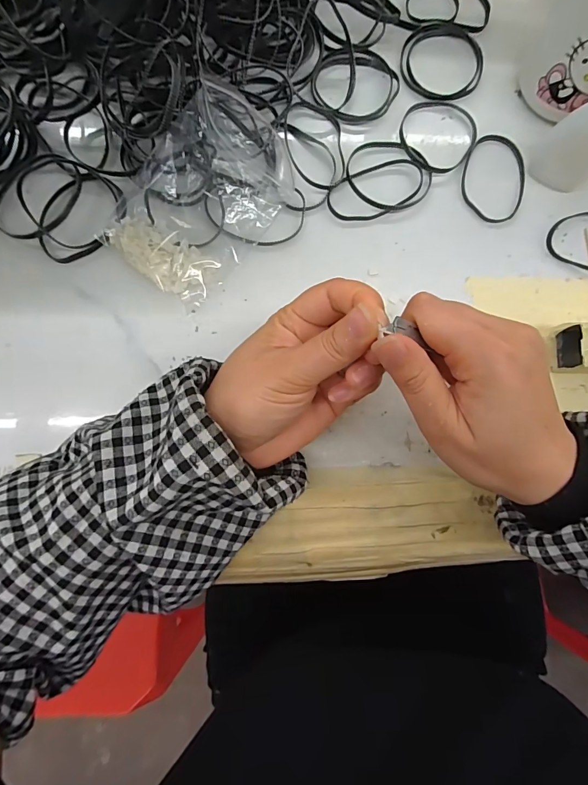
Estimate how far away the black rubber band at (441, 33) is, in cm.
29.9
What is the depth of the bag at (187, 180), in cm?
26.8
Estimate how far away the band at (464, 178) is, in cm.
29.4
